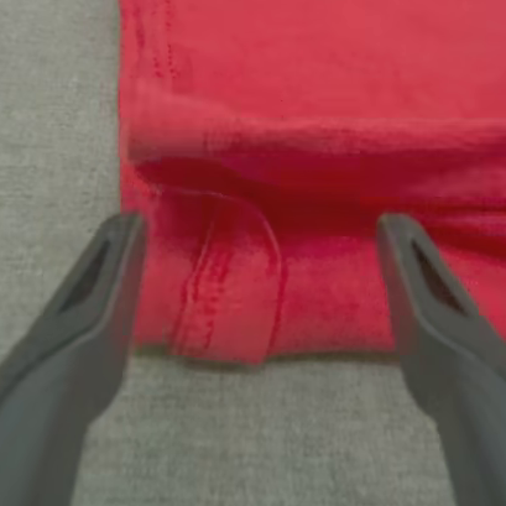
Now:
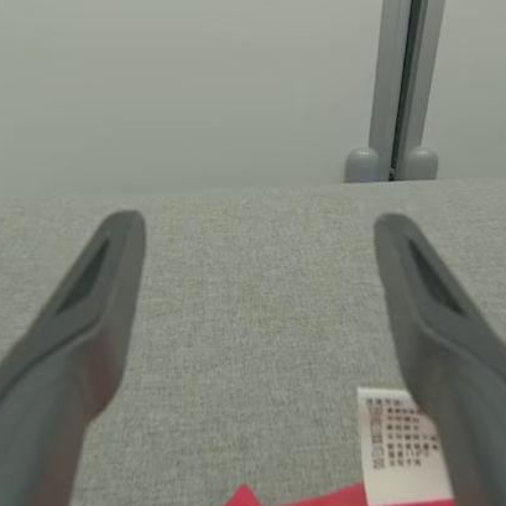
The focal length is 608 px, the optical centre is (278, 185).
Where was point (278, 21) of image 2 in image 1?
out of view
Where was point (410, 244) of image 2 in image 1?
on the gripper
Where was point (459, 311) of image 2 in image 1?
on the gripper
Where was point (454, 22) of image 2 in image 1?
out of view
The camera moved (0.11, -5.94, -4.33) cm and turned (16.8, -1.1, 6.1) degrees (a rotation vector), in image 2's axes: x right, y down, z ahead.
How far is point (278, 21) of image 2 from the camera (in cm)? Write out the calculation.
In image 1: out of view, so can't triangulate
Depth ≈ 64.7 cm
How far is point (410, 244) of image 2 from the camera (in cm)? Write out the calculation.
In image 1: it moves with the camera, so can't triangulate
Depth ≈ 9.7 cm
